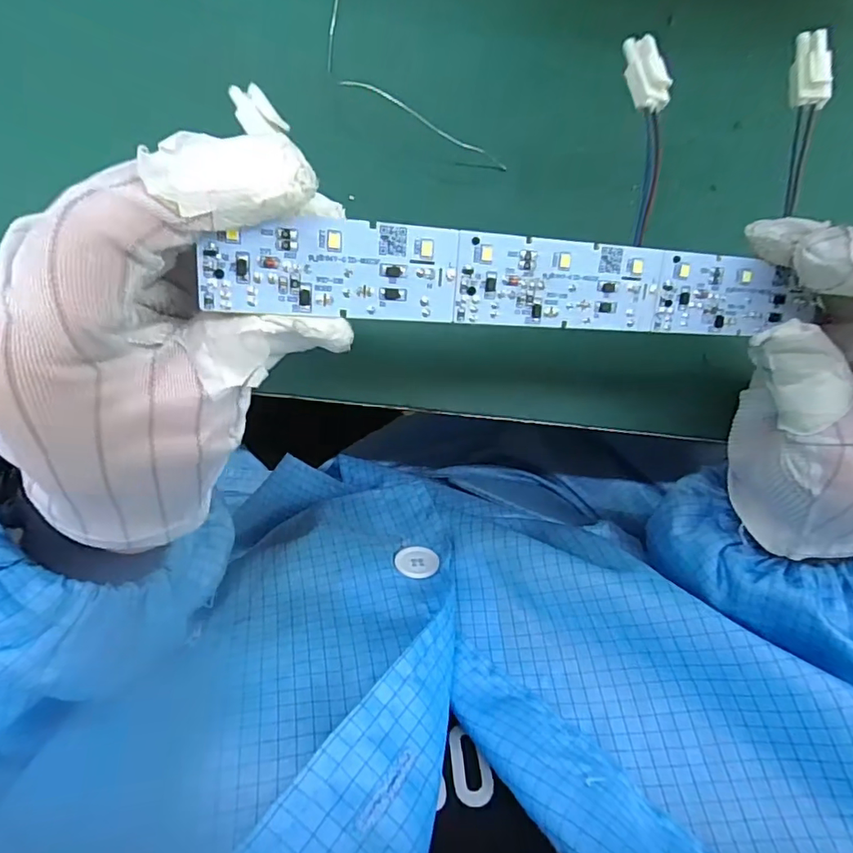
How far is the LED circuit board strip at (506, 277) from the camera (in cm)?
15.0
